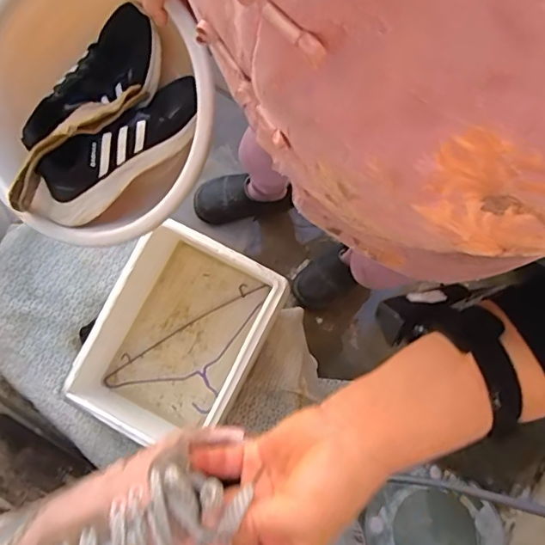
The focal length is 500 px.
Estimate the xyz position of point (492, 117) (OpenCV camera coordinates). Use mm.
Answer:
(77, -54, 175)

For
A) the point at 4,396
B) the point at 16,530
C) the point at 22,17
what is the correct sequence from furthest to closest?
the point at 4,396, the point at 22,17, the point at 16,530

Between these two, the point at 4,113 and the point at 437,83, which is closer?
the point at 437,83

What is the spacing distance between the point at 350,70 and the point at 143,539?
253mm

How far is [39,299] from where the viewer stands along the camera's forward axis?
3.673 feet

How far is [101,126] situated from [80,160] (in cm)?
4.8

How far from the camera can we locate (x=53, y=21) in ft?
2.133

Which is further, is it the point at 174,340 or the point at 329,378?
the point at 329,378

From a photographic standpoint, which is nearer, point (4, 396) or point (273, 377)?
point (273, 377)

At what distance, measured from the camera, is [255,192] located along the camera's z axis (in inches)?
49.32

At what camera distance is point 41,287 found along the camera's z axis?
3.688ft

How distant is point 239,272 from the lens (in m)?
1.075

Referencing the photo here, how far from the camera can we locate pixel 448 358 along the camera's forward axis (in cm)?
32.2

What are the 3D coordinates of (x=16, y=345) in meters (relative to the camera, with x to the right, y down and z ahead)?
(-0.556, 0.158, 1.089)

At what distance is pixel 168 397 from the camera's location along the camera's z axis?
1049 millimetres

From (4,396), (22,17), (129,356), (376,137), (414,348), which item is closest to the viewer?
(376,137)

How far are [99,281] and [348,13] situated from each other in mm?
1057

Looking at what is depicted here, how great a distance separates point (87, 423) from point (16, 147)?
0.607 metres

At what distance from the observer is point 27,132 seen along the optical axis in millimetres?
641

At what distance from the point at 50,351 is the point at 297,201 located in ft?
2.719

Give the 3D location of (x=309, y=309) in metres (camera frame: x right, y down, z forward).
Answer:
(0.092, 0.090, 1.240)

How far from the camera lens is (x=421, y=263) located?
0.488 meters

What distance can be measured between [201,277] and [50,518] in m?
0.820
